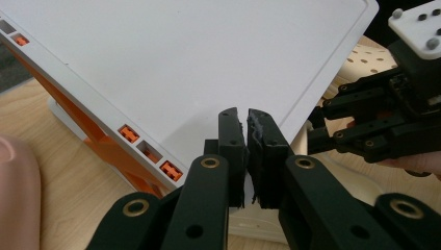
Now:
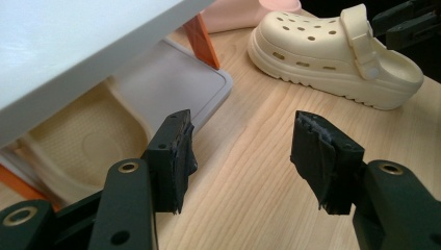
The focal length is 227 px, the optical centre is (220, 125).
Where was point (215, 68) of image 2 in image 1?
hidden
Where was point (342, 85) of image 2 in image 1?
hidden
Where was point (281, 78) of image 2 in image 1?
hidden
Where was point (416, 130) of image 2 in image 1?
out of view
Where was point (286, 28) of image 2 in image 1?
[350, 60]
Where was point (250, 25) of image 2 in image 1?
hidden
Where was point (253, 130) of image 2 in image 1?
hidden
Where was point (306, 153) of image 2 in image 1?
on the gripper
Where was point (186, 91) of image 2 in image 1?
hidden
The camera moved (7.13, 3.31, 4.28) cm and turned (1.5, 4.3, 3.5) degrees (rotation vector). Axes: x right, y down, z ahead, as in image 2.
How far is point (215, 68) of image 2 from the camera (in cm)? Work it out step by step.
Match in image 1: hidden, so can't triangulate
Depth ≈ 30.8 cm
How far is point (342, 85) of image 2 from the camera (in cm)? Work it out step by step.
Match in image 1: hidden, so can't triangulate
Depth ≈ 32.8 cm
